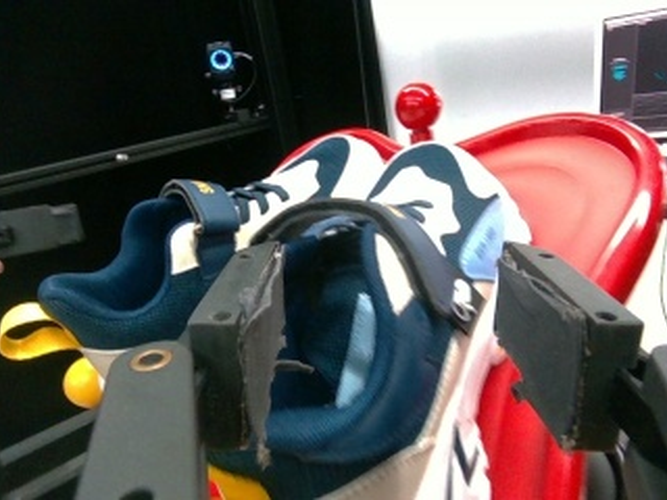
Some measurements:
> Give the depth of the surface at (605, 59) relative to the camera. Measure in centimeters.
126.2 centimetres
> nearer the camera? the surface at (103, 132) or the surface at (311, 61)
the surface at (103, 132)
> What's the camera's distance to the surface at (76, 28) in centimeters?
104.3 centimetres
